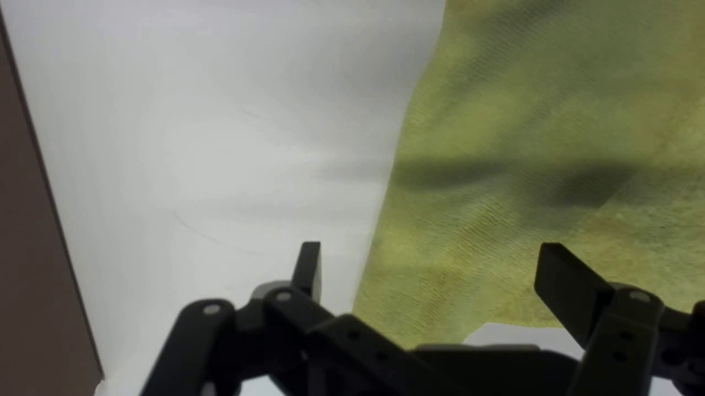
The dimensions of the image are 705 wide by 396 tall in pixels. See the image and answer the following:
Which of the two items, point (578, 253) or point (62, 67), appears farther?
point (62, 67)

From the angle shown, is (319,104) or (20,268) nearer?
(319,104)

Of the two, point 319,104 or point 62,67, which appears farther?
point 62,67

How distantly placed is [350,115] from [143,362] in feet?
0.79

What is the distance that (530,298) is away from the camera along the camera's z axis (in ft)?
0.67

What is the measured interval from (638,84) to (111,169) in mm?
281

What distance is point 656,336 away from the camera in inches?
3.63

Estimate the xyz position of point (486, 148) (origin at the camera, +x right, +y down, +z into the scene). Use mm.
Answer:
(62, -24, 190)

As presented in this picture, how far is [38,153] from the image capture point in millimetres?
258

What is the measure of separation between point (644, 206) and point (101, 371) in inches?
14.74

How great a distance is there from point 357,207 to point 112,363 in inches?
9.26

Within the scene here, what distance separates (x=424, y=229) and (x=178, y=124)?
148 millimetres

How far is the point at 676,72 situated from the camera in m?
0.16

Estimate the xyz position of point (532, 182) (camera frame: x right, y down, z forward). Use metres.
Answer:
(0.083, -0.008, 0.189)

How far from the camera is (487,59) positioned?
0.18 meters

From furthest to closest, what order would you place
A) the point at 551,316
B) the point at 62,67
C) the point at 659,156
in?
the point at 62,67
the point at 551,316
the point at 659,156

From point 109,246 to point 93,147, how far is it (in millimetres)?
66

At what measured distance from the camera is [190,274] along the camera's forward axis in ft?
0.85

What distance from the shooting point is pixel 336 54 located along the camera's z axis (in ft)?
0.64

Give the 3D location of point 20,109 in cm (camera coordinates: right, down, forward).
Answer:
(-20.4, -5.6, 24.7)

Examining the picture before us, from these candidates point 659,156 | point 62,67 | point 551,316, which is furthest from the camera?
point 62,67

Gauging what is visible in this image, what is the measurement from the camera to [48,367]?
268 mm

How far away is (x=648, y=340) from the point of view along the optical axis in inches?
3.54
